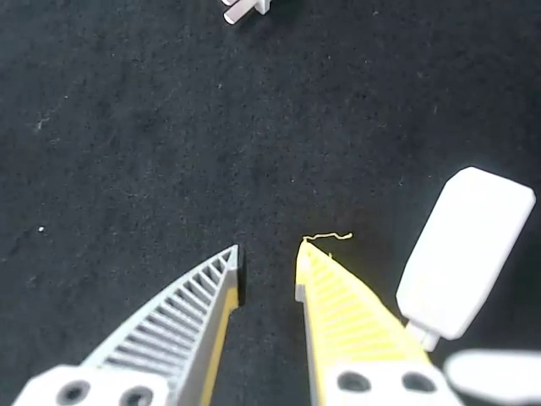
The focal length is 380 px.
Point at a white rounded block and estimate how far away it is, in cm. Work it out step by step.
Position in the image: (463, 249)
Edges: (423, 326), (499, 176)
Size in pixels = sqrt((499 - 423)^2 + (326 - 176)^2) = 168 px
Actual size ≈ 5.0 cm
Distance = focal length * actual size / size in pixels = 380 * 5.0 / 168 = 11.3 cm
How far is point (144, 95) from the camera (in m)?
0.17
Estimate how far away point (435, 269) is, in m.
0.12
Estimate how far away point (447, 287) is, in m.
0.11
